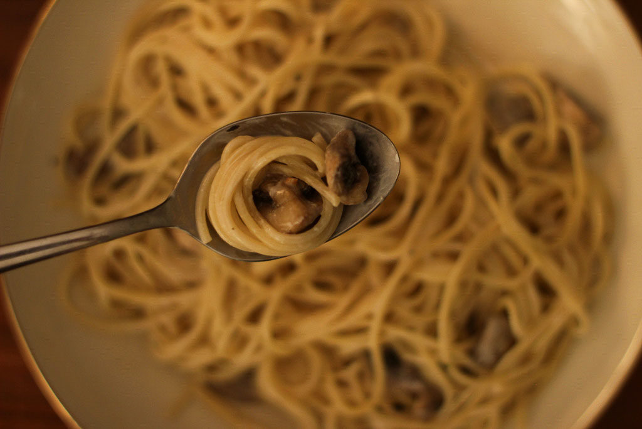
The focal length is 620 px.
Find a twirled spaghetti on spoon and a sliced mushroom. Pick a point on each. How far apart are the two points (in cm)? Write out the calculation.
Twirled spaghetti on spoon: pixel (281, 191), depth ≈ 17.9 cm
Sliced mushroom: pixel (345, 169), depth ≈ 17.2 cm
Difference across the image ≈ 1.9 cm
Depth difference = 17.9 - 17.2 = 0.7 cm
Straight-line distance = √(difference across the image² + depth difference²) = √(1.9² + 0.7²) = 2.0 cm
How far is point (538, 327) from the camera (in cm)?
23.5
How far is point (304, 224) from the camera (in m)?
0.179
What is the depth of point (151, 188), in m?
0.240
